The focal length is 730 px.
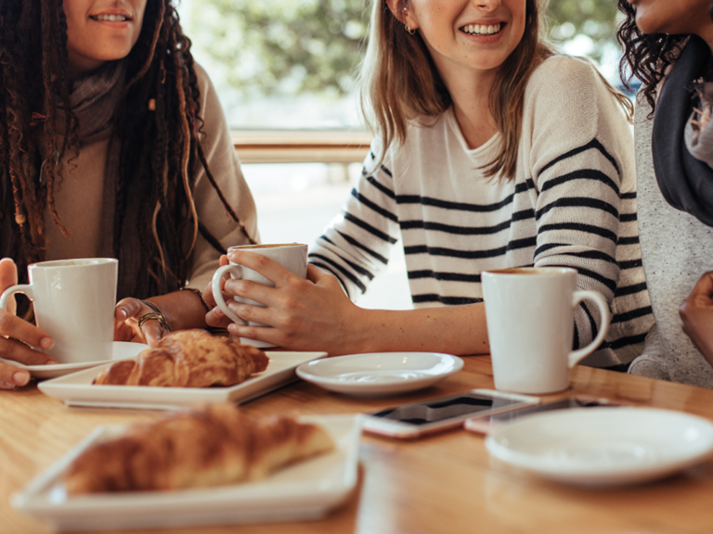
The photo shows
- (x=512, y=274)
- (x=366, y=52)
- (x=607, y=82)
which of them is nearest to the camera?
(x=512, y=274)

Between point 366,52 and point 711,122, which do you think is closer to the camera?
point 711,122

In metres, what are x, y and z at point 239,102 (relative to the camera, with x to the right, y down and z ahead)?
(-0.47, -0.66, 2.95)

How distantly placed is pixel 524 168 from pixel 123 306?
0.73 metres

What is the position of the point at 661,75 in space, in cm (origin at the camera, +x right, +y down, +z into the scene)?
(48, -30, 115)

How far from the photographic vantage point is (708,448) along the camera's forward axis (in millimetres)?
496

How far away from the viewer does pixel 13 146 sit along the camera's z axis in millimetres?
1343

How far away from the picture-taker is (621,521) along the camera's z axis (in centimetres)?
46

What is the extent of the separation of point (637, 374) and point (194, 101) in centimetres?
105

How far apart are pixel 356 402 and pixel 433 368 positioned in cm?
12

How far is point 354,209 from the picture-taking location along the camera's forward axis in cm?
156

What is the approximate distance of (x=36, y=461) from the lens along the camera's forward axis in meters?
0.62

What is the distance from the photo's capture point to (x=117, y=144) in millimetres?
1529

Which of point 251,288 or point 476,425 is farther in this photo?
point 251,288

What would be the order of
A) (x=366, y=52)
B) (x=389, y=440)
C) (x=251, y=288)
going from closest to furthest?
(x=389, y=440)
(x=251, y=288)
(x=366, y=52)

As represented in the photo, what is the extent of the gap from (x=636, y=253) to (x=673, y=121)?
51cm

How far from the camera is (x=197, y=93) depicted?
62.8 inches

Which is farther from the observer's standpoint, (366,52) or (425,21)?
(366,52)

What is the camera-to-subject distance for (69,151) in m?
1.48

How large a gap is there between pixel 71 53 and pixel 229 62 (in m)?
1.63

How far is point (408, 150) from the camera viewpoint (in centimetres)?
153

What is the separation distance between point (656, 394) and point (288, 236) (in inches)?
103

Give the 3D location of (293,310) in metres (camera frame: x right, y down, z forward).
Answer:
(-0.09, 0.06, 1.01)
